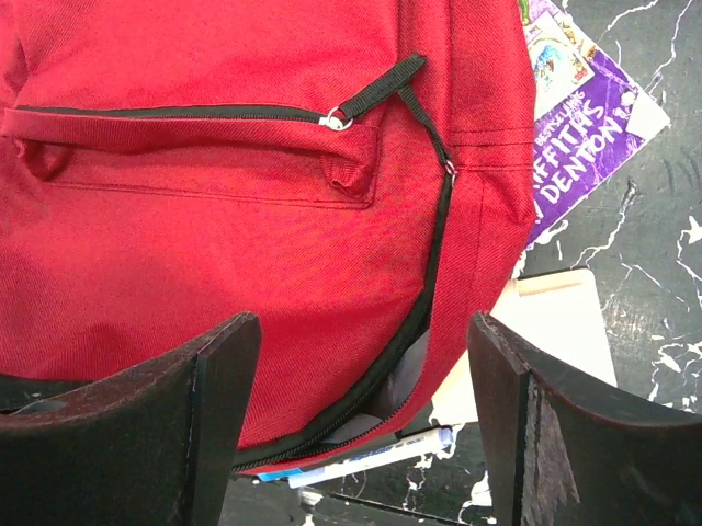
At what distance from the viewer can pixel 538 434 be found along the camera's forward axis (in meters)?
0.082

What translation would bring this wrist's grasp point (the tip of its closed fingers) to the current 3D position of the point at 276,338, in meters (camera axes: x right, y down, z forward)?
(-0.041, 0.020, 0.101)

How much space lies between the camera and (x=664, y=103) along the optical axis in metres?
0.237

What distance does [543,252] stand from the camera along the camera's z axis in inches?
10.57

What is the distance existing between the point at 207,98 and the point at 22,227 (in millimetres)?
161

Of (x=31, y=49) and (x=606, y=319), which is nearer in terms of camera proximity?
(x=606, y=319)

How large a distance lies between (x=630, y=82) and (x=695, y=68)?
0.172 feet

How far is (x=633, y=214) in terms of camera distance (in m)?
0.250

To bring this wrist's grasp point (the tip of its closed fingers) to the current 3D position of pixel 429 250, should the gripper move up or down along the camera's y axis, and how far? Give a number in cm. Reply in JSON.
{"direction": "up", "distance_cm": 2.6}

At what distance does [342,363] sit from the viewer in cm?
23.5

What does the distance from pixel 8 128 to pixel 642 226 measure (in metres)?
0.361

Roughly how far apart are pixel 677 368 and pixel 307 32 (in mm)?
274

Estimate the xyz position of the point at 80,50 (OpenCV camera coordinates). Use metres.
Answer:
(-0.162, -0.128, 0.297)

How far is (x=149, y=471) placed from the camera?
0.081m

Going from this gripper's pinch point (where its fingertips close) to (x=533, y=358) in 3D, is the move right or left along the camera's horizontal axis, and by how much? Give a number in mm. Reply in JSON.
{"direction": "right", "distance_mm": 35}

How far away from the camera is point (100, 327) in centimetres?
29.8

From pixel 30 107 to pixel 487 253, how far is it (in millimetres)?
271

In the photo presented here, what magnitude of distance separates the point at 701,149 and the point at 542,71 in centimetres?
9.6

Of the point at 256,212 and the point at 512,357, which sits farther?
the point at 256,212

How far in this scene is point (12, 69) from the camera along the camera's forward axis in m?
0.312

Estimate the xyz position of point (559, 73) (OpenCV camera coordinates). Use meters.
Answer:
(0.103, -0.093, 0.226)

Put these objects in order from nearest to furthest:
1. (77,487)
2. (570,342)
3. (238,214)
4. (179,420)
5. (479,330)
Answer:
(77,487), (179,420), (479,330), (570,342), (238,214)

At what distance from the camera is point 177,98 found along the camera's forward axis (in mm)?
268

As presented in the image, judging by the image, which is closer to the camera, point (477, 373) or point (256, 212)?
point (477, 373)

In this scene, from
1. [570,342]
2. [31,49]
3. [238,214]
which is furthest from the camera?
[31,49]

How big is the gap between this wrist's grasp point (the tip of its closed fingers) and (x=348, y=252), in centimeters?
11.1

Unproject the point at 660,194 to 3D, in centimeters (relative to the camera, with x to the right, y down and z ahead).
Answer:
(16.8, -3.7, 24.5)
